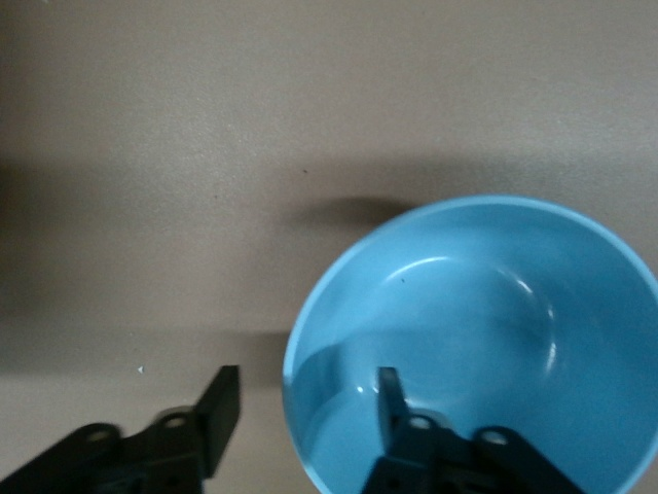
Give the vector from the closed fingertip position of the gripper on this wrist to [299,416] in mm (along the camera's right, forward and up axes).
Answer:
(-2, -15, 0)

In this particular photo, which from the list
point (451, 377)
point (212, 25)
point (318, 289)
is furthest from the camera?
point (451, 377)

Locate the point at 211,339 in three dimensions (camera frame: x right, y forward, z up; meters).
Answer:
(-0.056, 0.185, -0.041)

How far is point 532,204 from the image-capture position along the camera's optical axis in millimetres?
134

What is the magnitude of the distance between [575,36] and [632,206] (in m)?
0.078

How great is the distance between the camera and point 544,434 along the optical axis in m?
0.167

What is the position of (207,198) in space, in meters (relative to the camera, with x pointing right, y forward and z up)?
(-0.054, 0.173, 0.023)

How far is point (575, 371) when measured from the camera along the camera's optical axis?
0.166 m

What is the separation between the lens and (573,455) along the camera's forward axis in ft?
0.514

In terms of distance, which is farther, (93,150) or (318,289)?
(93,150)

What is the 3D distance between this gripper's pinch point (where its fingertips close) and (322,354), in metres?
0.020

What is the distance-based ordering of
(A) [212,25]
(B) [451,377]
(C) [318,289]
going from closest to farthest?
(C) [318,289], (A) [212,25], (B) [451,377]

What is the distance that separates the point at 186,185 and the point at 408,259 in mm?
101

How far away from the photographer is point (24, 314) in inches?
7.15

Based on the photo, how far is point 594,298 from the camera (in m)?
0.156

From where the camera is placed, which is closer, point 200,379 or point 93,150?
point 93,150

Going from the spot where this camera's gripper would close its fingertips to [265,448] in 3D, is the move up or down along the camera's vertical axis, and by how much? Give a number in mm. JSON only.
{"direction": "down", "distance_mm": 35}

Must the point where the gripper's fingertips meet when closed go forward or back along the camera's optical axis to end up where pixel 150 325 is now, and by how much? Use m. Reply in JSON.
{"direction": "forward", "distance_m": 0.019}

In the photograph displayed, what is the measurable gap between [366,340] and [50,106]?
0.167 m

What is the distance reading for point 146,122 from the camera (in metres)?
0.167

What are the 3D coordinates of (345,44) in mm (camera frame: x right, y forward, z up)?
(6, 162, 85)

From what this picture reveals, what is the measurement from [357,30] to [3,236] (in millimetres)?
177

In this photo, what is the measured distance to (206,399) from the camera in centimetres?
13.0

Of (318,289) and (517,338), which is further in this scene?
(517,338)

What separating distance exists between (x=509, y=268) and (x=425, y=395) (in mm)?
70

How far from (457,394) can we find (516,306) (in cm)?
4.9

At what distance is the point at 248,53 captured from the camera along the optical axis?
16.2 centimetres
